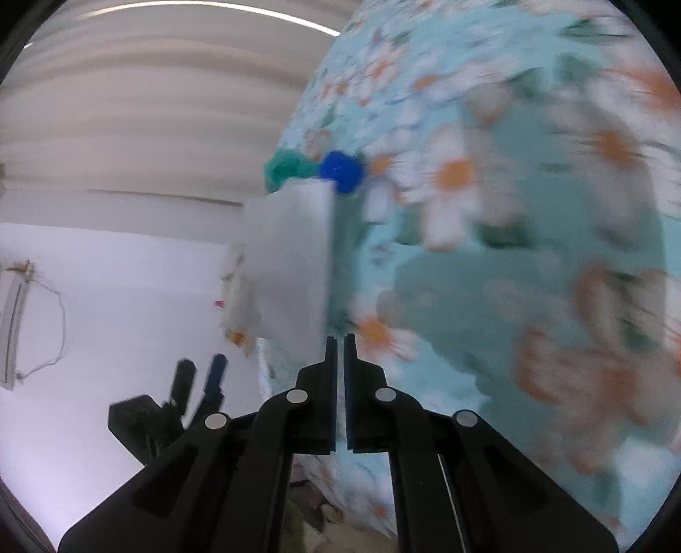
camera to the point at (453, 175) distance pls
No need to be exact.

About 11 cm.

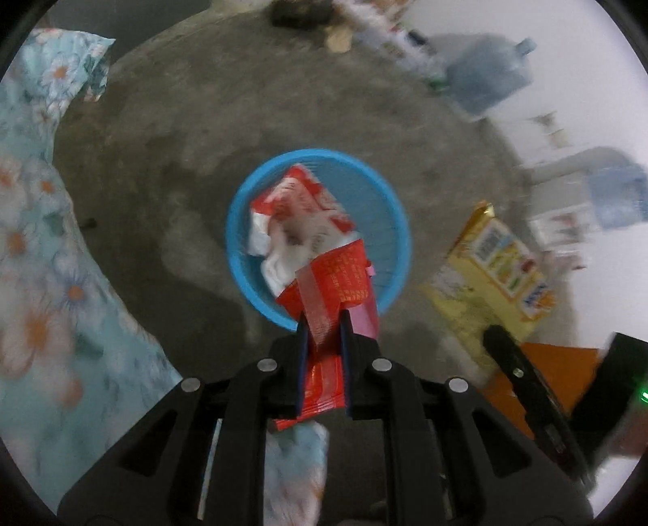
camera to the point at (268, 127) distance pls
No need to be exact.

About 54 cm.

